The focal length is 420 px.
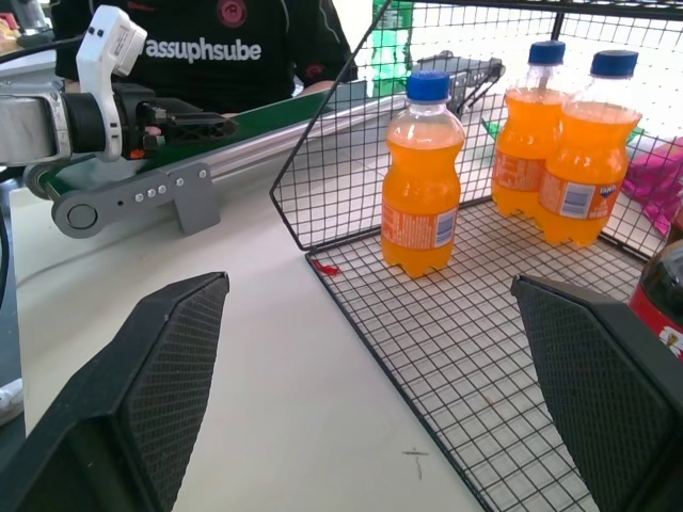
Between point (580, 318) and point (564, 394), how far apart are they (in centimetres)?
1.6

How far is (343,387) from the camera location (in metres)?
0.28

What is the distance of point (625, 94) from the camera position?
1.029 ft

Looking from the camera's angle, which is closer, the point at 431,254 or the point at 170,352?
the point at 170,352

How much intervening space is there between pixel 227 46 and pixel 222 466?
700 millimetres

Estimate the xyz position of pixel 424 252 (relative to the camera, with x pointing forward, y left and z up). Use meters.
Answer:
(0.343, -0.071, 0.002)

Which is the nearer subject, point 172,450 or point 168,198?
point 172,450

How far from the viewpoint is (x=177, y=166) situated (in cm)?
40.3

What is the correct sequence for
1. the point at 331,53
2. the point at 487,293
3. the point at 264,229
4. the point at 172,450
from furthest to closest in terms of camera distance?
1. the point at 331,53
2. the point at 264,229
3. the point at 487,293
4. the point at 172,450

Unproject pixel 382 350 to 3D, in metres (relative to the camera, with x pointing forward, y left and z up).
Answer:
(0.298, -0.032, -0.068)

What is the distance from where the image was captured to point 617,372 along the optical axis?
64mm

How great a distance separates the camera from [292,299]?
1.135 feet

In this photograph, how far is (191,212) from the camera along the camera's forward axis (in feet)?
1.41

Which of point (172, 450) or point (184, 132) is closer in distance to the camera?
point (172, 450)

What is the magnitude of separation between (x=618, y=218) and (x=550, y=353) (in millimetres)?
403

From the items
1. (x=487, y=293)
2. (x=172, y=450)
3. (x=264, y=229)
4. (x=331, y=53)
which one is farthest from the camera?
(x=331, y=53)

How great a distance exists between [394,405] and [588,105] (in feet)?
0.88

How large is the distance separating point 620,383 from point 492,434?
7.99 inches

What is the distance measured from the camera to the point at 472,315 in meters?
0.32

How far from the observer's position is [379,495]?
21.9 centimetres

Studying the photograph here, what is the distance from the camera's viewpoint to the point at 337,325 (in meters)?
0.32

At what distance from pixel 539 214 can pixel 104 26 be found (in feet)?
1.33

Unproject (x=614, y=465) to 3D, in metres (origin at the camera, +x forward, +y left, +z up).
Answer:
(0.066, -0.044, -0.034)
